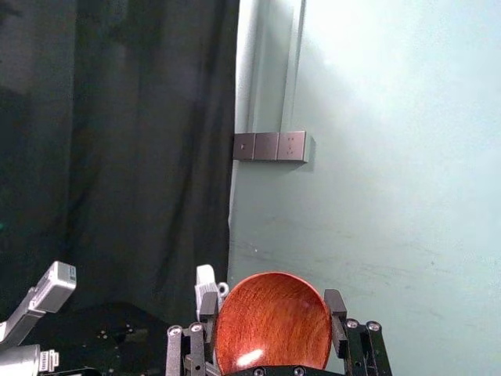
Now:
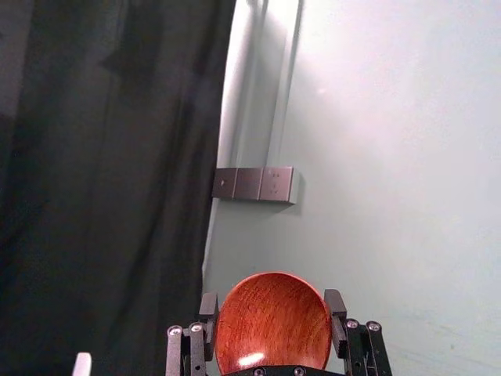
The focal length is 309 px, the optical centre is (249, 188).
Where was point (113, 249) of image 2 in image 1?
[156, 207]
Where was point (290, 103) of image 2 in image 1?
[299, 73]
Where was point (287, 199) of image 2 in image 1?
[302, 158]
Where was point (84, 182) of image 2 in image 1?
[128, 152]
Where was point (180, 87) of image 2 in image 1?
[199, 61]
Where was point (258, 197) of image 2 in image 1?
[276, 158]
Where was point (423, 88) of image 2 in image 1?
[416, 60]
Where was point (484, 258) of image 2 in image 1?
[458, 197]
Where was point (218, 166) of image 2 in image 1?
[237, 132]
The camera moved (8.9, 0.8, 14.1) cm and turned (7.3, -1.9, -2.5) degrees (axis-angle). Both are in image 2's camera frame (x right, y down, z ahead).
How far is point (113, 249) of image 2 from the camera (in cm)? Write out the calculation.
Same point in image 1: (156, 207)
Lens distortion: small
Corrected for the turn = (156, 207) rotated by (-7.3, 1.9, 2.5) degrees = (164, 243)
Disparity in x = 164 - 113 = 51 px
Pixels from centre = 164 - 249 = -85 px
Depth = (focal length · move right - pixels from centre · move ahead) / disparity = (309 · 8.9 - (-85) · 14.1) / 51 = (2750.1 - (-1198.5)) / 51 = 3948.6 / 51 = 77.4 cm
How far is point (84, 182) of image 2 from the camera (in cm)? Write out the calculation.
Same point in image 1: (128, 152)
Lens distortion: small
Corrected for the turn = (128, 152) rotated by (-7.3, 1.9, 2.5) degrees = (141, 187)
Disparity in x = 141 - 84 = 57 px
Pixels from centre = 141 - 249 = -108 px
Depth = (focal length · move right - pixels from centre · move ahead) / disparity = (309 · 8.9 - (-108) · 14.1) / 57 = (2750.1 - (-1522.8)) / 57 = 4272.9 / 57 = 75.0 cm
